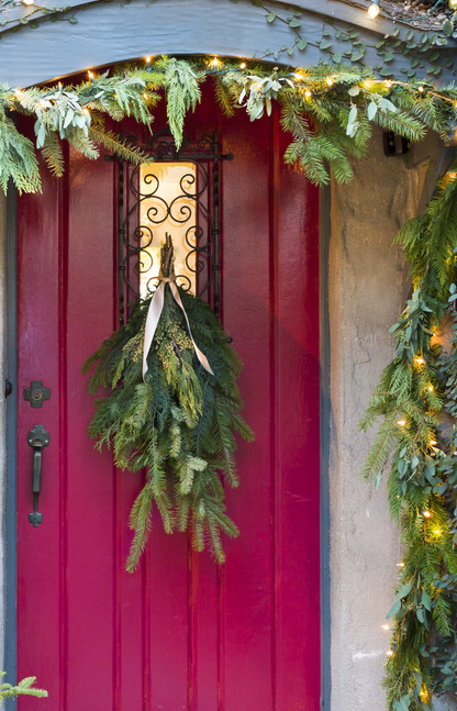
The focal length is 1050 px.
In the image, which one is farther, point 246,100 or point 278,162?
point 278,162

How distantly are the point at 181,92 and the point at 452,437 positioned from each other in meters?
1.46

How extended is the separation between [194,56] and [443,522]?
177 centimetres

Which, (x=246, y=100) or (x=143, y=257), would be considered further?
(x=143, y=257)

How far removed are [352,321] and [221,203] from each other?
686 millimetres

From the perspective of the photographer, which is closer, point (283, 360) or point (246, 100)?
point (246, 100)

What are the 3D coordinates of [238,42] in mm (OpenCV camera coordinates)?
(30, -988, 3397)

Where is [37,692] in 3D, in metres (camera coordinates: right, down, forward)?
(-0.56, 0.99, 3.00)

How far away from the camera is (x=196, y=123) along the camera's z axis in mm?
4108

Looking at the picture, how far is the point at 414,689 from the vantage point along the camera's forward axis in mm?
3694

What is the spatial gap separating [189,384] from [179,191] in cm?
84

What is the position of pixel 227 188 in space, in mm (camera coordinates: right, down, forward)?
(-5, -643, 4115)

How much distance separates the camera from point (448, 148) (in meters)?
3.67

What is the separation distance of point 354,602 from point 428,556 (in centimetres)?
43

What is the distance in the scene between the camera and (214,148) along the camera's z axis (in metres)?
4.11

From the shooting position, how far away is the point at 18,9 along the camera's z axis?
131 inches

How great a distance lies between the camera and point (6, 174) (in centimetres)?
321

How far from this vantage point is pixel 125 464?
3.82m

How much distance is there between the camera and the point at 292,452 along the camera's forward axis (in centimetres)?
412

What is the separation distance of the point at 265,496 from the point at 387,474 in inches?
19.2

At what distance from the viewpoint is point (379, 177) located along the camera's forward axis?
399 centimetres
